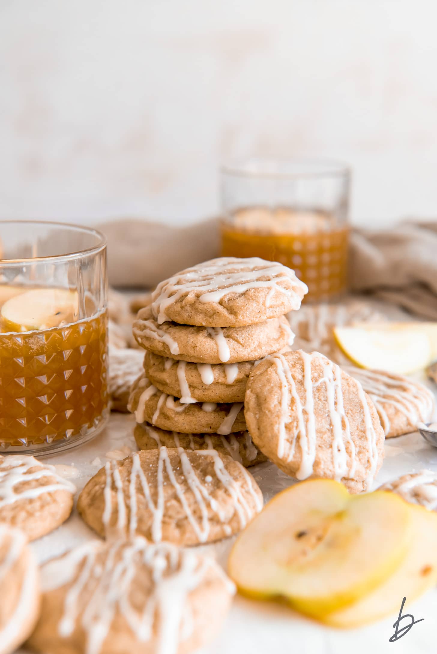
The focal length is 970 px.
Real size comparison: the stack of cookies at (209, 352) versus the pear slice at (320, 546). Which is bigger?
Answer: Probably the stack of cookies.
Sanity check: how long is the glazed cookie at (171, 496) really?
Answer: It's about 7.1 centimetres long.
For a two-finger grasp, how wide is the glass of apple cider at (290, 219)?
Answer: About 8.2 centimetres.
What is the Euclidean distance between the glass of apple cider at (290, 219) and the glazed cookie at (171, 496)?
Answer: 30.6 centimetres
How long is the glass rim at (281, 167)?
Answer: About 9.4 centimetres.
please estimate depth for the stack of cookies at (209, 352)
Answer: I'd estimate 39.3 centimetres.
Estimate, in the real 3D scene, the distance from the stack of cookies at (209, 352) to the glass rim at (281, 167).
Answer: I get 34.6 centimetres.
